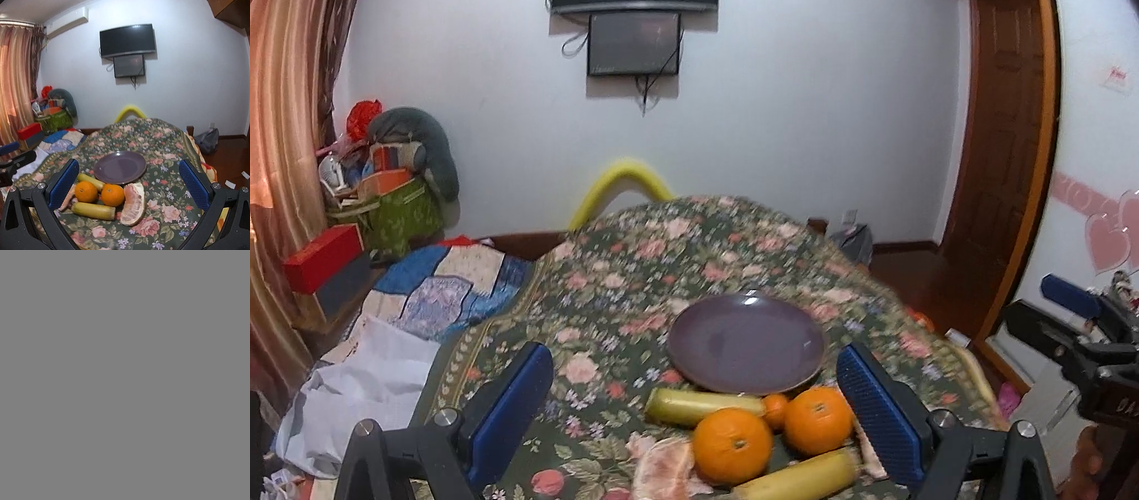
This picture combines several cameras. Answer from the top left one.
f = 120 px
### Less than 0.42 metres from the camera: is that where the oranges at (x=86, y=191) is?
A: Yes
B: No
A

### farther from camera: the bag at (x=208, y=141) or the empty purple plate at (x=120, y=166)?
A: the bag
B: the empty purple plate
A

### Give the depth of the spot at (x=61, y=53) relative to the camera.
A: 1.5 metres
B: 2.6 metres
A

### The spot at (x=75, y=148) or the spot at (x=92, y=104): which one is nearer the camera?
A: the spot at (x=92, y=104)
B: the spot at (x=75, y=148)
B

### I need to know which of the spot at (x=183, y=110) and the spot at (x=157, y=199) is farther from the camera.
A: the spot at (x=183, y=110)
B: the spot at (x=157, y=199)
A

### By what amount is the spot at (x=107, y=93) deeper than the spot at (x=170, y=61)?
0.3 metres

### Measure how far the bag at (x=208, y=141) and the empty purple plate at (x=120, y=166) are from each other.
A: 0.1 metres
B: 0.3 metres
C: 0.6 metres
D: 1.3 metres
D

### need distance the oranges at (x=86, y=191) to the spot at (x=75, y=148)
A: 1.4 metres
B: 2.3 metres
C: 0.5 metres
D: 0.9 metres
C

